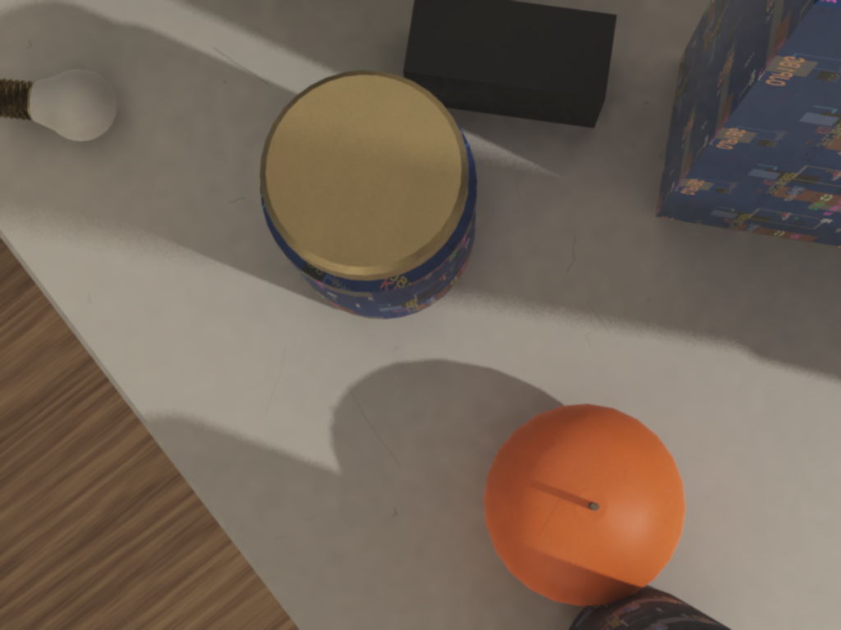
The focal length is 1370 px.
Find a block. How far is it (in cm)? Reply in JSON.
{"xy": [512, 58], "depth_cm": 45.0}
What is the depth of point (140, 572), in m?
1.268
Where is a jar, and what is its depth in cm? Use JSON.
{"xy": [370, 193], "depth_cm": 38.6}
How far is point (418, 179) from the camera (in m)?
0.386
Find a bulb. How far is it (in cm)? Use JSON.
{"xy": [62, 103], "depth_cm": 46.7}
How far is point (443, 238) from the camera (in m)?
0.387
